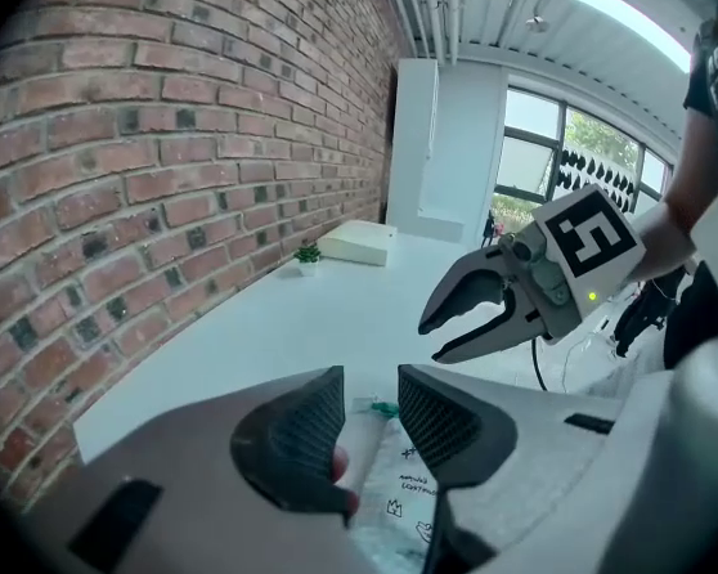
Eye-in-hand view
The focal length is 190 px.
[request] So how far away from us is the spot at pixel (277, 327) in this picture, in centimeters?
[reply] About 38.4 centimeters from the camera.
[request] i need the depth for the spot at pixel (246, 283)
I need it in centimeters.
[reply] The camera is 49.6 centimeters from the spot at pixel (246, 283).
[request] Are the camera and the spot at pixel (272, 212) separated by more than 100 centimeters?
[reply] No
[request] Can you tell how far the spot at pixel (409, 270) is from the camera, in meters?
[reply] The spot at pixel (409, 270) sits about 0.607 meters away.
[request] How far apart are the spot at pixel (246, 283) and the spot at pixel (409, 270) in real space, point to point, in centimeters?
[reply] About 48.7 centimeters, straight-line.
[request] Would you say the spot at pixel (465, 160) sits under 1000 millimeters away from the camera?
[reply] No
